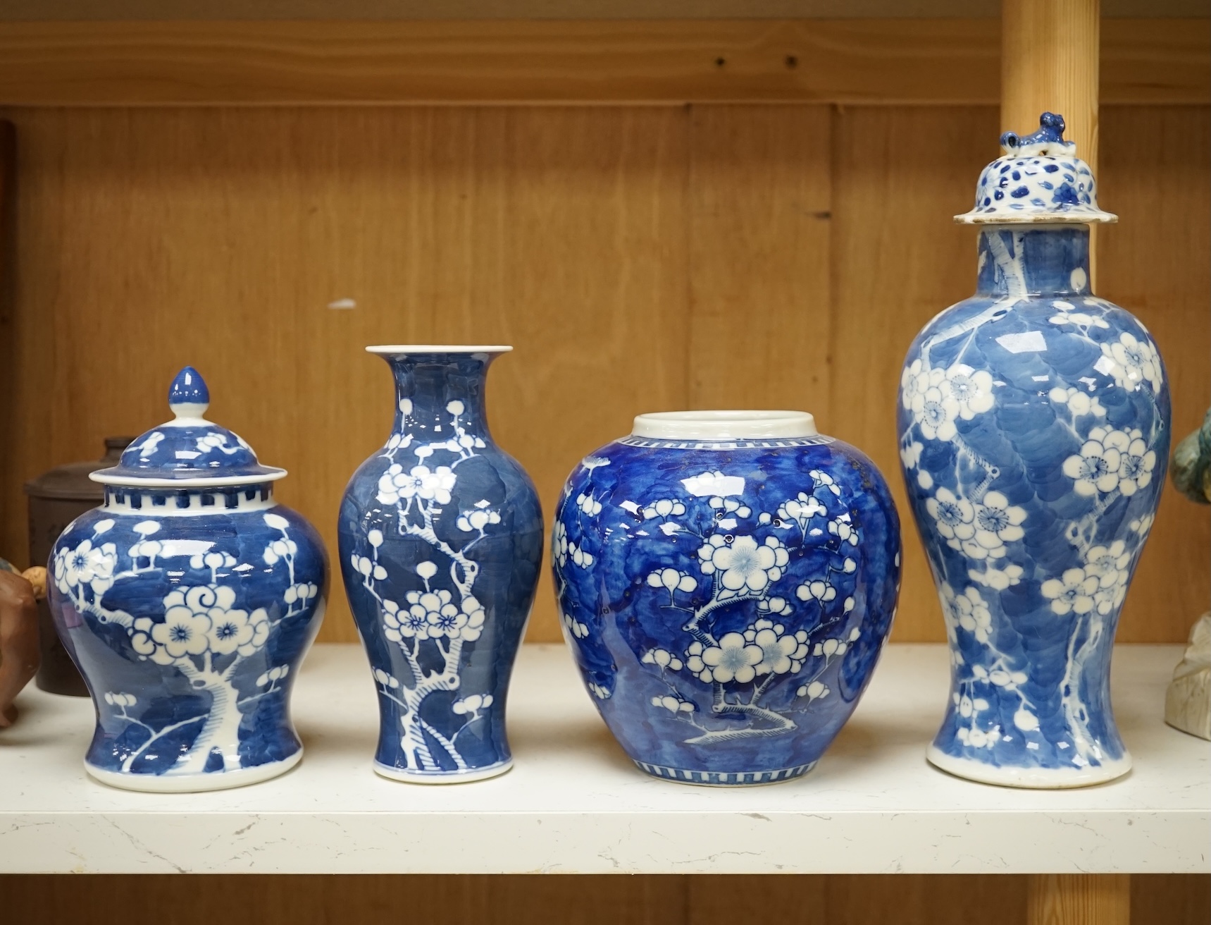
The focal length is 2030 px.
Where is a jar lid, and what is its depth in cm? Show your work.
Position in the image: (188, 446)
Edge pixels: (89, 475), (284, 471)
Size in the image = sqrt((284 - 89)**2 + (475 - 471)**2) = 195 px
True size ~ 10.4 cm
Distance from the camera = focal length * true size / size in the image = 2030 * 10.4 / 195 = 108.3 cm
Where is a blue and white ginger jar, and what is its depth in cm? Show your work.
Position in the image: (1034, 476)
Edge pixels: (1030, 782), (1049, 113)
Size in the image = sqrt((1049 - 1030)**2 + (782 - 113)**2) = 669 px
True size ~ 34.7 cm
Distance from the camera = focal length * true size / size in the image = 2030 * 34.7 / 669 = 105.3 cm
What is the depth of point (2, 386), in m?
1.331
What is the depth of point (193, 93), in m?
1.291
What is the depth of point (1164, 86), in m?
1.288
